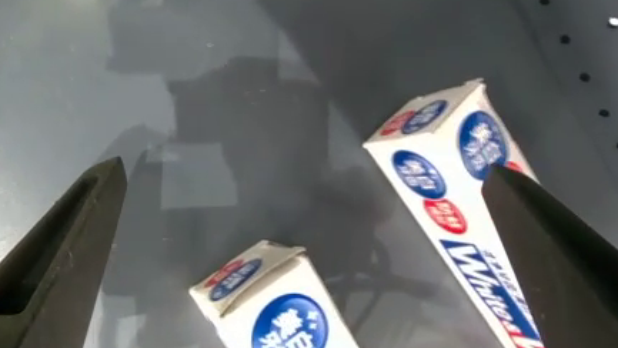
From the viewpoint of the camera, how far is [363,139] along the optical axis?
0.726 feet

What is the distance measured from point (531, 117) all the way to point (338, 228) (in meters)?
0.140

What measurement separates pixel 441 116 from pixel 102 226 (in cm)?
13.3

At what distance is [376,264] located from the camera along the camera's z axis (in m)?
0.221

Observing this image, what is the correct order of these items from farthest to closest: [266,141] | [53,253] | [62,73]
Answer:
[266,141] > [62,73] > [53,253]

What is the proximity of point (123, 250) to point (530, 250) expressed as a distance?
139mm

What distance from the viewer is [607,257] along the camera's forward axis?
9.2 cm

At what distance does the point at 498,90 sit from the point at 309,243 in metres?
0.140

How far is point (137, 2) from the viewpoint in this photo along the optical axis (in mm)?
178

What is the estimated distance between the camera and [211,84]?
0.190 metres

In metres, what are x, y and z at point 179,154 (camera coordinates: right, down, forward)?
(-0.052, -0.007, 0.183)

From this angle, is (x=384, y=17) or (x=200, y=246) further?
(x=384, y=17)

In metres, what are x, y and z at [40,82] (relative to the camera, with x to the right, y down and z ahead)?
(-0.096, -0.033, 0.161)

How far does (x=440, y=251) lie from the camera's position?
234 mm

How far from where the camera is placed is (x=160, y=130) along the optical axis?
18.0cm

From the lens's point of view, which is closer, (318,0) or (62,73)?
(62,73)

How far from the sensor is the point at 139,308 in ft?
0.580

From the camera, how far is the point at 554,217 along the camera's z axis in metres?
0.104

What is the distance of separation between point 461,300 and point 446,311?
0.45 inches

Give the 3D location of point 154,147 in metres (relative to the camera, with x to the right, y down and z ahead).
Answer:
(-0.060, -0.010, 0.179)

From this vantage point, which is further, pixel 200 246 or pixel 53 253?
pixel 200 246

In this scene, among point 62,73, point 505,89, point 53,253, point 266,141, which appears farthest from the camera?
point 505,89
